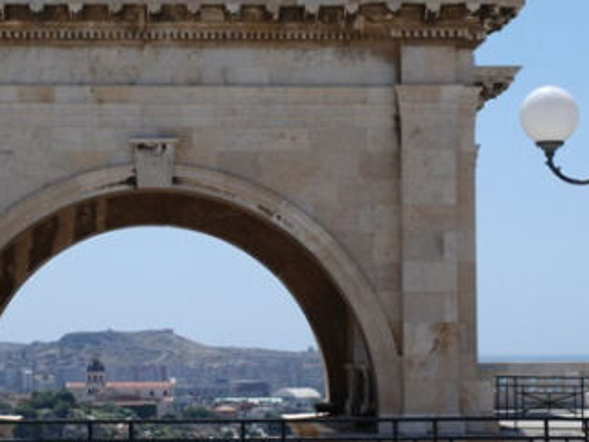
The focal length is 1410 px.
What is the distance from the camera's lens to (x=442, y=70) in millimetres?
19194

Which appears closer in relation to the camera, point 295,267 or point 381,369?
point 381,369

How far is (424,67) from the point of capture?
19160 millimetres

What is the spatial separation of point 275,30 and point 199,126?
5.34 feet

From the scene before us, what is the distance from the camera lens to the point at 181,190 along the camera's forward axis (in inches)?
741

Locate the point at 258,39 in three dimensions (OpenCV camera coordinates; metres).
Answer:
(-0.49, -2.44, 19.01)

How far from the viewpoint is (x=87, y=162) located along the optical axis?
733 inches

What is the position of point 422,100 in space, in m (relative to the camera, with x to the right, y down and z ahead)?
(1.71, -1.61, 19.10)

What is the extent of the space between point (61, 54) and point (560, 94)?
8124 millimetres

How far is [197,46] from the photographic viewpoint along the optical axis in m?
19.0

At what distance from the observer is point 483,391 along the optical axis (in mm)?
20065

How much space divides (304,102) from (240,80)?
0.92 metres

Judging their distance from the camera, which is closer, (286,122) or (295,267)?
(286,122)

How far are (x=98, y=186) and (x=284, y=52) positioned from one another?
3101 millimetres

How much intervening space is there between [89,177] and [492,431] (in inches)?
248

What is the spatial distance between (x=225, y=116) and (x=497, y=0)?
3882mm

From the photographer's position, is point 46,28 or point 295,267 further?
point 295,267

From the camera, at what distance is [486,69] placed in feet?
72.3

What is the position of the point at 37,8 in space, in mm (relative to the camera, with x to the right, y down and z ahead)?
(-3338, -2771, 18208)

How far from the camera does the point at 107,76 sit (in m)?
18.8

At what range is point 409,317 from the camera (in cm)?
1874
